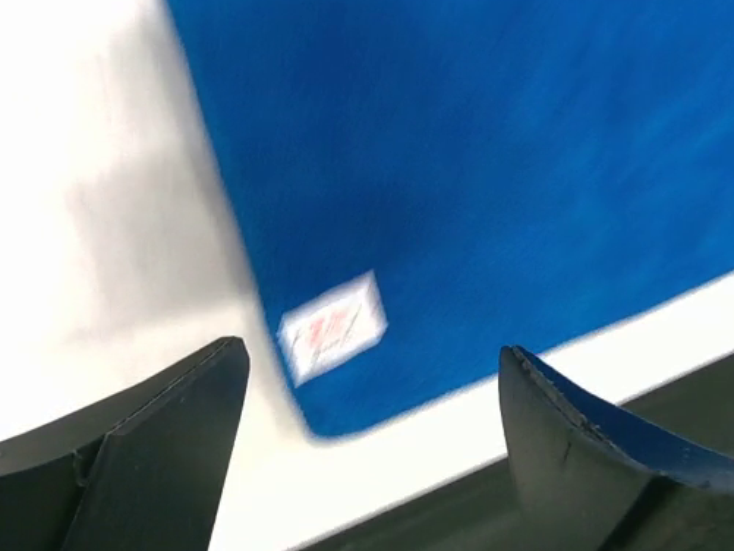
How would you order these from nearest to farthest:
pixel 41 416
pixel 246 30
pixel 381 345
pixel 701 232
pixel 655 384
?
pixel 246 30 → pixel 41 416 → pixel 381 345 → pixel 701 232 → pixel 655 384

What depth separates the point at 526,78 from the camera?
194 mm

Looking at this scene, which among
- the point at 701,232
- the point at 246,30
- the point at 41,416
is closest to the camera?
the point at 246,30

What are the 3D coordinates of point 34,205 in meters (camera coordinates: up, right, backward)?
(0.020, -0.094, -0.167)

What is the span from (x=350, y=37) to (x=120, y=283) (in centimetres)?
10.3

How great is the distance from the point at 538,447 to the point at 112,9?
5.97 inches

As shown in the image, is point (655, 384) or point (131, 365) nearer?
point (131, 365)

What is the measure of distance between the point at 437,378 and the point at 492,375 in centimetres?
2.9

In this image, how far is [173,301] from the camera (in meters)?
0.191

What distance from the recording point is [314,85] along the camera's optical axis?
17.4cm

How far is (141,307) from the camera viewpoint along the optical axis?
188 mm

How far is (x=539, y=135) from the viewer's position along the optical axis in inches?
8.12

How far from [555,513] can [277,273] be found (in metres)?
0.127

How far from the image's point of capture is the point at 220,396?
130 millimetres

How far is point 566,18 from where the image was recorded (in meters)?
0.190

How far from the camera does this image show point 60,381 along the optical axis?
188 mm

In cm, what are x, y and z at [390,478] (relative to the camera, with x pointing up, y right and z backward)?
(-9.1, 1.1, -25.5)

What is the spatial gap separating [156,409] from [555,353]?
20.6 centimetres

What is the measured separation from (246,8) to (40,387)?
0.437 ft

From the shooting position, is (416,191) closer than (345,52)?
No

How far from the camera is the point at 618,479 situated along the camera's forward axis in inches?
2.71

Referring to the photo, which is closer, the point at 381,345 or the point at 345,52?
the point at 345,52

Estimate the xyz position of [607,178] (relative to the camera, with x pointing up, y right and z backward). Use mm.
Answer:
(39, 96, -228)
